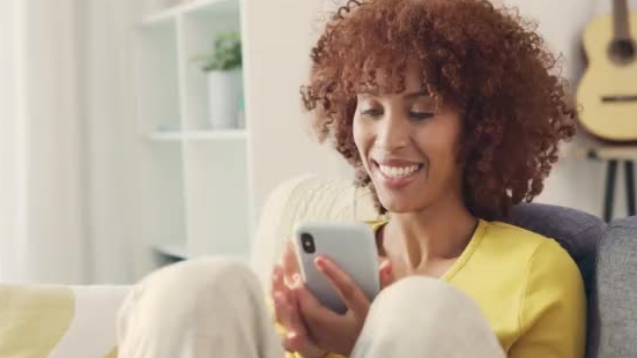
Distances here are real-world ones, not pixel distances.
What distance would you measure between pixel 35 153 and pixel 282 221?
122cm

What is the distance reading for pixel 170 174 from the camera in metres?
2.73

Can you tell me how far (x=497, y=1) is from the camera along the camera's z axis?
1.12 metres

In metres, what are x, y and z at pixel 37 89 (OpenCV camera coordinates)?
(-0.84, -0.27, 2.41)

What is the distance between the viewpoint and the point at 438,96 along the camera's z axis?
1013 mm

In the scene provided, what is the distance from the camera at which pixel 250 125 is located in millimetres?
2067

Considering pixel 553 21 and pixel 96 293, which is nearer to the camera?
pixel 96 293

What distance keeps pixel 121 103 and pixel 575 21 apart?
57.0 inches

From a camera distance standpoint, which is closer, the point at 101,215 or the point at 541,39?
the point at 541,39

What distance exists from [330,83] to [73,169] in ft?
5.00

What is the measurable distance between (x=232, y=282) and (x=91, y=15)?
76.7 inches

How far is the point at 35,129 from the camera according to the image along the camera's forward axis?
7.89 ft

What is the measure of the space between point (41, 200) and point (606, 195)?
1.71 metres

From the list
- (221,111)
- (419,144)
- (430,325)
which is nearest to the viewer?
(430,325)

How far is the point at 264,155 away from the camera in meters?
2.08

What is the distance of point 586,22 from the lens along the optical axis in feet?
8.31

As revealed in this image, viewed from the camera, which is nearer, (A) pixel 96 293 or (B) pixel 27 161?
(A) pixel 96 293

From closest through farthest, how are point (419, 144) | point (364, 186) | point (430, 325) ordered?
point (430, 325) → point (419, 144) → point (364, 186)

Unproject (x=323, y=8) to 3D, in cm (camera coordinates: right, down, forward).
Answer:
(1, -47, 221)

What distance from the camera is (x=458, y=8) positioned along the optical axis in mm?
1040

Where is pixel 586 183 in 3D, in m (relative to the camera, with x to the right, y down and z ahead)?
(0.87, 0.01, 2.62)

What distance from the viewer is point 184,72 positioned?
7.74ft

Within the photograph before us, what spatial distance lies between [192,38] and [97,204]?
2.05ft
